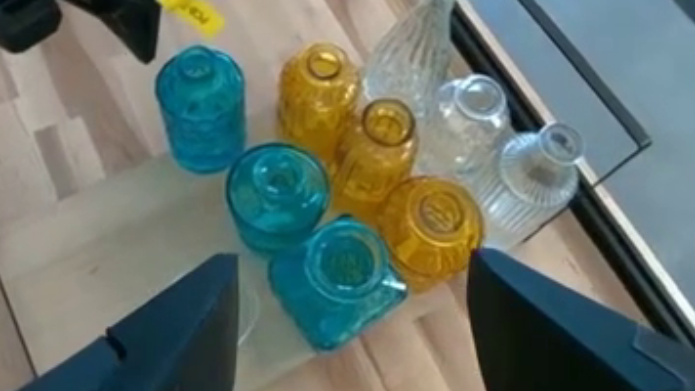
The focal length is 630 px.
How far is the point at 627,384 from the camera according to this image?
66 millimetres

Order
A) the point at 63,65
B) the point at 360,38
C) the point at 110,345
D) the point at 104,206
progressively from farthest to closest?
the point at 360,38 → the point at 63,65 → the point at 104,206 → the point at 110,345

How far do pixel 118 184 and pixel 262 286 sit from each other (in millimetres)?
141

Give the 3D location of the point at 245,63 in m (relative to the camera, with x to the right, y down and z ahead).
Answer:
(-0.100, -0.128, 0.603)

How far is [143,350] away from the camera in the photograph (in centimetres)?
6.9

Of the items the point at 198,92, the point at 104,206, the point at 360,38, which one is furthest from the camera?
the point at 360,38

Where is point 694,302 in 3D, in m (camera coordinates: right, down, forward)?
(0.787, 0.241, 1.523)

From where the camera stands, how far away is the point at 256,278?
478 mm

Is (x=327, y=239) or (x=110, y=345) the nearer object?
(x=110, y=345)

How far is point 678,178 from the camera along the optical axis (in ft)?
5.416

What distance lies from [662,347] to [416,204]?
0.342 meters

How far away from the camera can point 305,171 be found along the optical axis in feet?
1.361

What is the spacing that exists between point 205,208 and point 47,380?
439 millimetres

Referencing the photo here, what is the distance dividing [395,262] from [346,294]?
83mm

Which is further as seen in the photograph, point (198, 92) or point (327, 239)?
point (198, 92)

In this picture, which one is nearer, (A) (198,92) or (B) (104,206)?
(A) (198,92)

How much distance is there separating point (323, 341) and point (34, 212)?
25.4 cm

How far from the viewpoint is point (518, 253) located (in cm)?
57.3

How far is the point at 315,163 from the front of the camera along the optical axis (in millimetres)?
422

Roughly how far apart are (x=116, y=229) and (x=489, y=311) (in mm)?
427

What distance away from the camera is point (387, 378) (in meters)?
0.511

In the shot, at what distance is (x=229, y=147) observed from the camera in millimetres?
444

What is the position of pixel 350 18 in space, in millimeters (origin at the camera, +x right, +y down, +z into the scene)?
(2, -181, 644)
